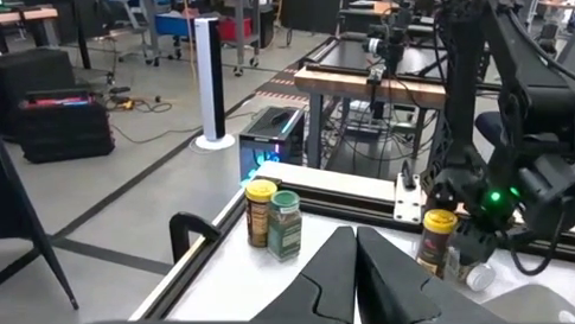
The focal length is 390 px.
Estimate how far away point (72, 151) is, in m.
2.64
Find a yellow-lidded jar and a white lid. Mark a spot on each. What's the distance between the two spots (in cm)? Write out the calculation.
Yellow-lidded jar: at (261, 189), depth: about 61.1 cm
White lid: at (479, 278), depth: about 58.0 cm
Offset across the image: about 36.1 cm
Depth offset = 61.1 - 58.0 = 3.1 cm
Distance = sqrt(offset across the image^2 + depth offset^2) = sqrt(36.1^2 + 3.1^2) = 36.2 cm
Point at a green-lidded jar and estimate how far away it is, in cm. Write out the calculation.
Location: (285, 227)
Edge pixels: (284, 190), (284, 259)
Apparent span = 259 - 190 = 69 px
Actual span: about 11.3 cm
Distance from the camera = focal length * actual span / apparent span = 390 * 11.3 / 69 = 63.9 cm
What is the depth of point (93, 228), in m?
2.00
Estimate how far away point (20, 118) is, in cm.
241.6
